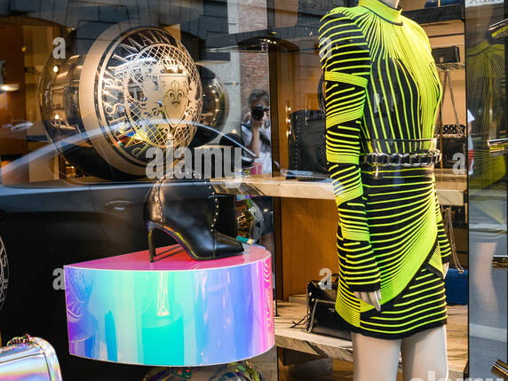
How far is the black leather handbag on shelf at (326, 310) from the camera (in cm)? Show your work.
Edges: (316, 280), (317, 333)
Real size ≈ 14.6 cm
Size in the image = sqrt((317 - 316)^2 + (333 - 280)^2) = 53 px
Focal length ≈ 640 px
Distance = focal length * real size / size in the image = 640 * 14.6 / 53 = 176.3 cm
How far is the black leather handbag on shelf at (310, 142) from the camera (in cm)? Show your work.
Edges: (306, 109), (308, 172)
Real size ≈ 15.9 cm
Size in the image = sqrt((308 - 306)^2 + (172 - 109)^2) = 63 px
Distance = focal length * real size / size in the image = 640 * 15.9 / 63 = 161.5 cm
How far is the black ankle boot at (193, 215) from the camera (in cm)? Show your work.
Edges: (148, 245), (243, 245)
Real size ≈ 21.1 cm
Size in the image = 243 - 148 = 95 px
Distance = focal length * real size / size in the image = 640 * 21.1 / 95 = 142.1 cm
